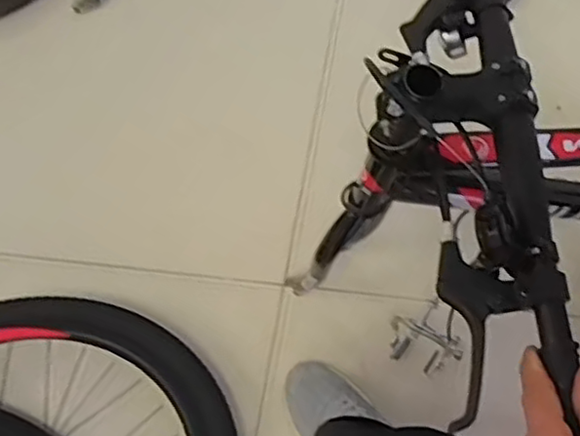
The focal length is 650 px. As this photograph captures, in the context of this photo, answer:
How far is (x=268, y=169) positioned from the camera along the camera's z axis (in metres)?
1.06

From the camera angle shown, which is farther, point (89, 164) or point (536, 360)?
point (89, 164)

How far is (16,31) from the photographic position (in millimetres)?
1192

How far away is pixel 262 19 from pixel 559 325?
0.89 m

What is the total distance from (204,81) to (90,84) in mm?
177

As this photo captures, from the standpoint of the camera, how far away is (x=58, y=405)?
928 mm

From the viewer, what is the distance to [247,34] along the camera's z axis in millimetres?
1152

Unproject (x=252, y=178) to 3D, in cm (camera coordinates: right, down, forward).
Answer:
(-4.9, -5.9, 106.5)

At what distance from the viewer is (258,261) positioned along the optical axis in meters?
1.02

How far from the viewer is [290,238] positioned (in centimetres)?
102.2

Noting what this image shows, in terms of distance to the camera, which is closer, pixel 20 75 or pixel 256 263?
pixel 256 263

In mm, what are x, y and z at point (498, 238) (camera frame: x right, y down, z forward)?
(132, 13, 392)

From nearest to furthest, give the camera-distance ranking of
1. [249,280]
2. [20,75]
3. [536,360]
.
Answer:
[536,360] < [249,280] < [20,75]

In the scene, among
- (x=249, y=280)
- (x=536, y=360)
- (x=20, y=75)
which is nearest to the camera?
(x=536, y=360)

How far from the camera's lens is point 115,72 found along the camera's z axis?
114.9cm

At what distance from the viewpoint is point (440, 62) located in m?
0.52

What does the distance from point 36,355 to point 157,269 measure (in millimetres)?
194

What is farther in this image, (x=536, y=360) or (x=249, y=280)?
(x=249, y=280)

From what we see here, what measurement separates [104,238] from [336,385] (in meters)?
0.43

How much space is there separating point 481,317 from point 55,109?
90.7 centimetres

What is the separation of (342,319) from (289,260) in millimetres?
120

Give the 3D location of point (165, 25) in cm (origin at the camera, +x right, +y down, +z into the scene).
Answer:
(-19.3, -31.6, 116.9)

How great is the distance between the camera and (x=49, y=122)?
113.7 cm
